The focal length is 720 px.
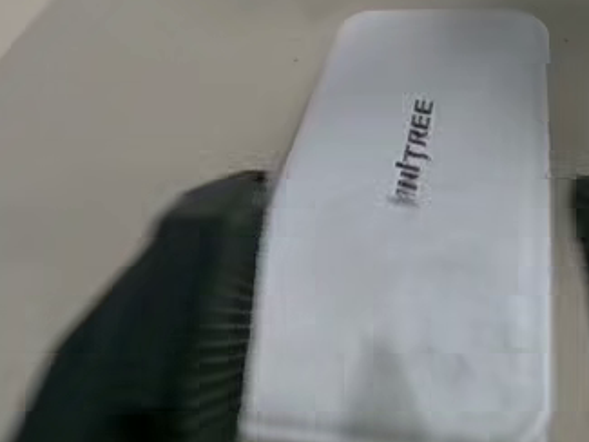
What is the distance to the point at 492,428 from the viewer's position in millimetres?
156

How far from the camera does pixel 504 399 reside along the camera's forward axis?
6.20 inches

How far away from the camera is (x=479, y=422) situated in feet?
0.51

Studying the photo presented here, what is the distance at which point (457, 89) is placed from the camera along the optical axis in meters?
0.23

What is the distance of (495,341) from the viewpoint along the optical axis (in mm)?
163

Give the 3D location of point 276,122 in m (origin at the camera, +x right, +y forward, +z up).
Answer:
(-0.007, 0.269, 0.037)

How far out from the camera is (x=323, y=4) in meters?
0.33

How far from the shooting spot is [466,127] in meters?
0.21

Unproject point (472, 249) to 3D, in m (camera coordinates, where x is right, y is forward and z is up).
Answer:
(0.045, 0.178, -0.007)

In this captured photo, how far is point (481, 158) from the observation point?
0.20 m

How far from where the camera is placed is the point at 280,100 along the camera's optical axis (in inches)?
11.05
